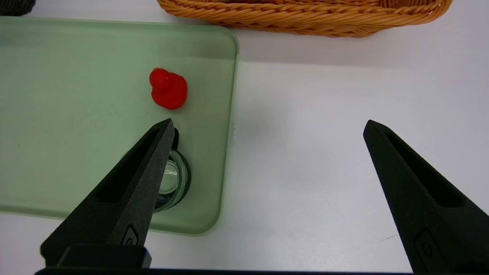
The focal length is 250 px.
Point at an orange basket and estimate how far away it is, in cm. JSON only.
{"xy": [335, 18], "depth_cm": 24.1}
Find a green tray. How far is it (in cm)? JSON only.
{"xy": [78, 108], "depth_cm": 33.7}
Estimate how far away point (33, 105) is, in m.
0.342
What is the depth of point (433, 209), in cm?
6.8
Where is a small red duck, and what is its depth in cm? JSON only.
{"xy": [169, 83], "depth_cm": 29.6}
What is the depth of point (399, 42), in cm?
32.2
